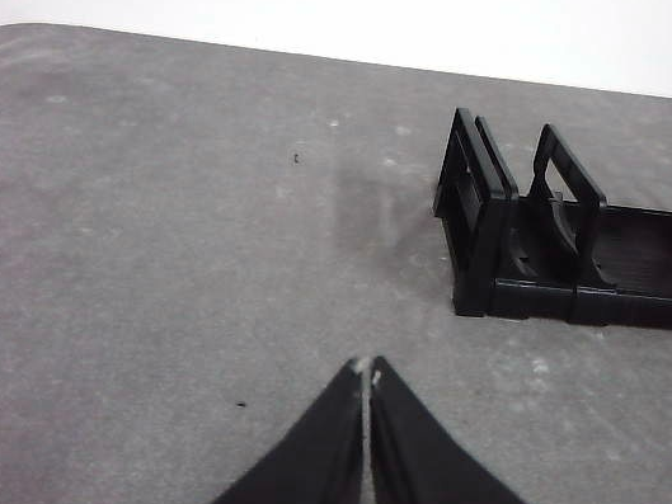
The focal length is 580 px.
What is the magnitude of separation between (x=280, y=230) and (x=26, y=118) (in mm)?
248

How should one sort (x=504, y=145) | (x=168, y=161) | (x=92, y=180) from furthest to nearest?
(x=504, y=145)
(x=168, y=161)
(x=92, y=180)

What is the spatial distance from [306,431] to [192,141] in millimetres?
409

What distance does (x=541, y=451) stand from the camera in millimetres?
251

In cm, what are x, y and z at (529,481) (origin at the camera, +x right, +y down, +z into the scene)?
(8.0, 9.5, 23.8)

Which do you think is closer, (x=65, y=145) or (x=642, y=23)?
(x=65, y=145)

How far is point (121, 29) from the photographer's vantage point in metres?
0.688

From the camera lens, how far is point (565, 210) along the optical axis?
38.4 centimetres

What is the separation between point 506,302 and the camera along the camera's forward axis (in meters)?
0.319

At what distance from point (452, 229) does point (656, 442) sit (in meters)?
0.169

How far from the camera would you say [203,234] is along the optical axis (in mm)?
362

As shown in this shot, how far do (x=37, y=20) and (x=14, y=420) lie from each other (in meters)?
0.599

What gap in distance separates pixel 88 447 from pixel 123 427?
0.57 inches

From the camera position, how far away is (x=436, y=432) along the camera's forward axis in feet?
0.295

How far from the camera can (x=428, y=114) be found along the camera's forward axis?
0.573 m

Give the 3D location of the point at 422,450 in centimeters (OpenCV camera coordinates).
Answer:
(1.3, 2.9, 8.4)

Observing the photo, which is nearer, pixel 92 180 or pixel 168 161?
pixel 92 180

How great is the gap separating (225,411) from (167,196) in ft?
0.622

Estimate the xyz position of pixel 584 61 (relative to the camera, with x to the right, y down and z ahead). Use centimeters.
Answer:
(30.6, -23.5, 69.2)

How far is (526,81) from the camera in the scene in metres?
0.700

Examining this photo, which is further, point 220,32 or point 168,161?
point 220,32

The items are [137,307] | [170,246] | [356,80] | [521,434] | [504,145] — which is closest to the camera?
[521,434]

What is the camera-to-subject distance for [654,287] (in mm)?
354
